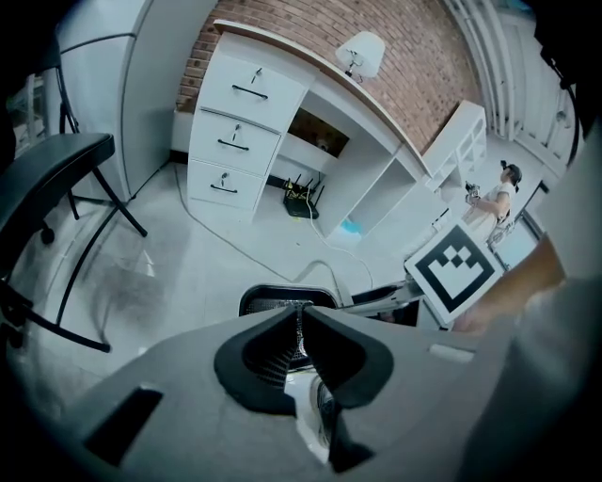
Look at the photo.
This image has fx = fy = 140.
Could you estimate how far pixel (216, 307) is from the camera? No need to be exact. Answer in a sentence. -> The camera's distance to pixel (216, 307) comes out to 41 centimeters.
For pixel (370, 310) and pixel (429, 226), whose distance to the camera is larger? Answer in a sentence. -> Out of pixel (370, 310) and pixel (429, 226), the one further from the camera is pixel (429, 226).
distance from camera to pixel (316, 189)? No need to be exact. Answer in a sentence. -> Pixel (316, 189) is at a depth of 116 centimeters.
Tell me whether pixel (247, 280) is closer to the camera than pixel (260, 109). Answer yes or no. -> No.
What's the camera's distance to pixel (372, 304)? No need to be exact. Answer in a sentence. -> The camera is separated from pixel (372, 304) by 14 centimeters.
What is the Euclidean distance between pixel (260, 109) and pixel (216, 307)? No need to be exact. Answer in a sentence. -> Going straight from pixel (260, 109) to pixel (216, 307) covers 66 centimeters.
